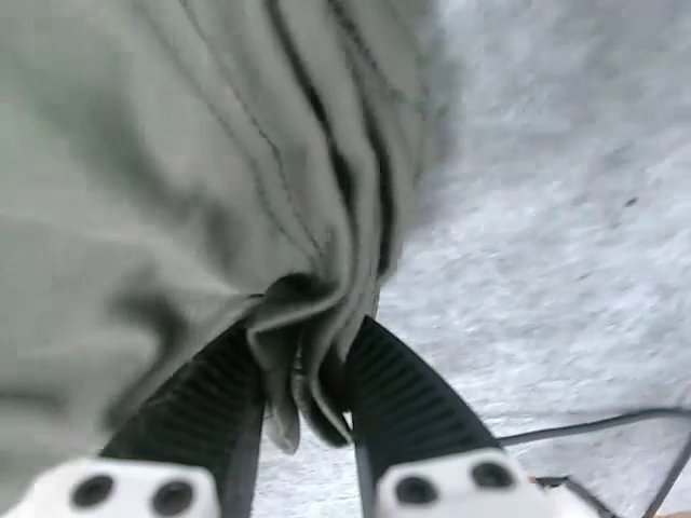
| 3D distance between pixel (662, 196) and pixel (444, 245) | 5.8 centimeters |
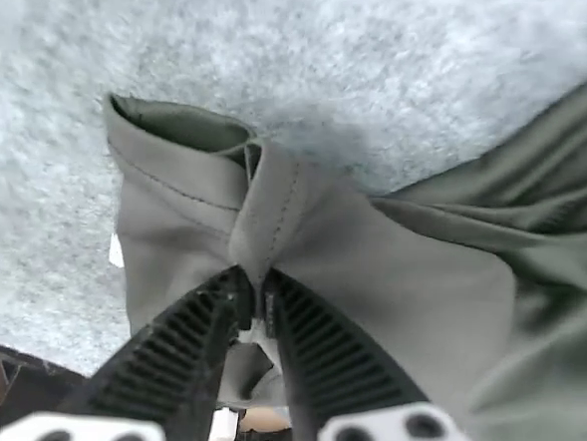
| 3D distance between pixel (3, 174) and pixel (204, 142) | 7.3 centimeters |
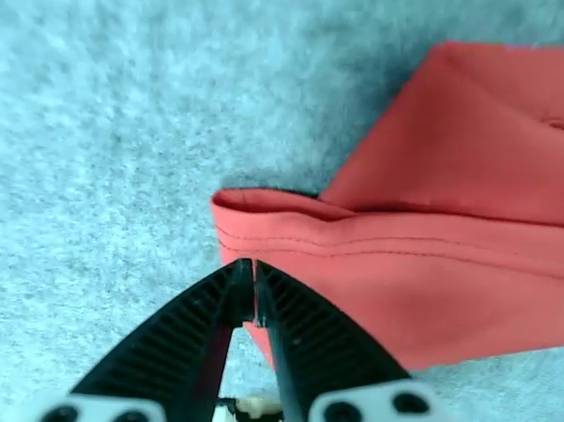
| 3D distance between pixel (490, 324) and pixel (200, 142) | 16.0 centimeters |
